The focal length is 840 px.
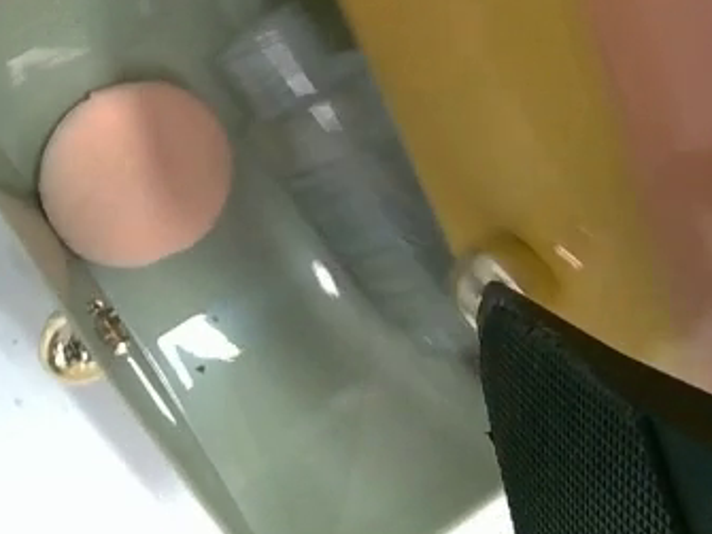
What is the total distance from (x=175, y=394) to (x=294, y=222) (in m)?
0.080

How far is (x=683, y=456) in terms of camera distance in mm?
83

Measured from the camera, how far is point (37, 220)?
0.241 m

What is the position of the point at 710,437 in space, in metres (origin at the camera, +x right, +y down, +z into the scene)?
(0.034, 0.016, 0.085)

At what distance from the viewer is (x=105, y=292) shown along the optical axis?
281mm

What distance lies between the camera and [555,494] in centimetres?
11.5

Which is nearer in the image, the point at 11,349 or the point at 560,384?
the point at 560,384

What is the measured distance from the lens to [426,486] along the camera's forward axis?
11.11 inches

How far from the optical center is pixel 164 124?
24.2 centimetres

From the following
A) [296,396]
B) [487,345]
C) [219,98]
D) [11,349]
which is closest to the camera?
[487,345]

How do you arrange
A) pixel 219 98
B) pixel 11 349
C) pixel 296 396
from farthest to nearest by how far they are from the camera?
pixel 296 396
pixel 11 349
pixel 219 98

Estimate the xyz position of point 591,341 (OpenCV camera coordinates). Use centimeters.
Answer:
(3.2, 1.0, 11.9)

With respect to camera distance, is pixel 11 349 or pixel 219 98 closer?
pixel 219 98

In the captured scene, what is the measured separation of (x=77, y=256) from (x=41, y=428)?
77 millimetres

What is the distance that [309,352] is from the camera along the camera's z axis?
0.310m

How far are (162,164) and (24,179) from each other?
43 millimetres

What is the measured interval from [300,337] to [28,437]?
105 mm

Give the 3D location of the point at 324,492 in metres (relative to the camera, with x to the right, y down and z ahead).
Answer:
(-0.012, 0.077, 0.292)

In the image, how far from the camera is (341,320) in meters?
0.307

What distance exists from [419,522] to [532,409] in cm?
16.4

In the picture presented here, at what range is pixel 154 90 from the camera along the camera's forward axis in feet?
0.784

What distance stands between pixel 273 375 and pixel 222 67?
0.390 ft
